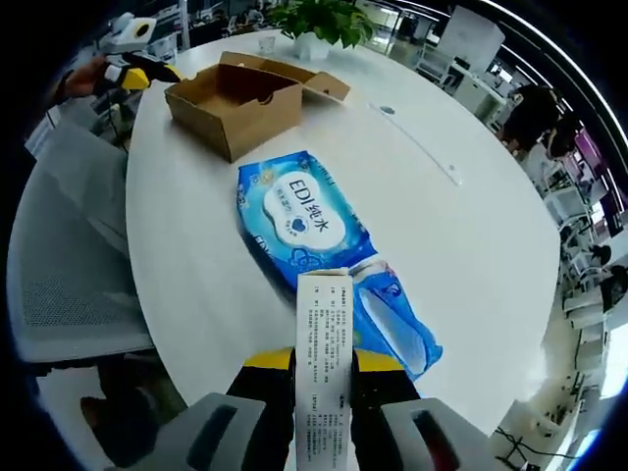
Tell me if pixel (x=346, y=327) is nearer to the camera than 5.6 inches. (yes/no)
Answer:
yes
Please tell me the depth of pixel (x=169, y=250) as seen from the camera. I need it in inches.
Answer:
roughly 8.7 inches
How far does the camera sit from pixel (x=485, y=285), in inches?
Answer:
roughly 10.7 inches
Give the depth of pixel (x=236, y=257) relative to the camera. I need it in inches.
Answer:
roughly 9.2 inches
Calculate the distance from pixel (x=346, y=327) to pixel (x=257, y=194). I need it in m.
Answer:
roughly 0.189 meters
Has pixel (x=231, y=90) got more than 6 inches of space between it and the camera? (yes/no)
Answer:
yes
